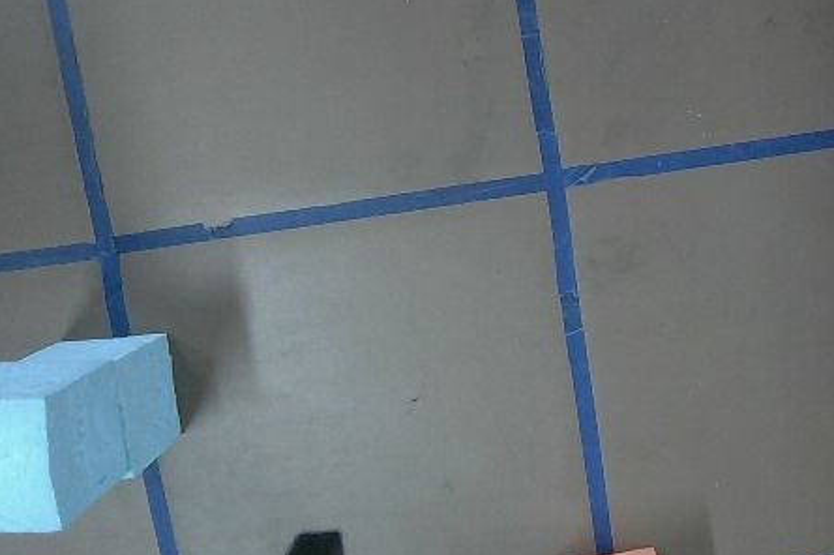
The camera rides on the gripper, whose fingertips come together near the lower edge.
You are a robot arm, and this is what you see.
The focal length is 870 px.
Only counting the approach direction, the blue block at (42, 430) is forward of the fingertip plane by twenty centimetres.
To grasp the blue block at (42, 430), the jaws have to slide left.
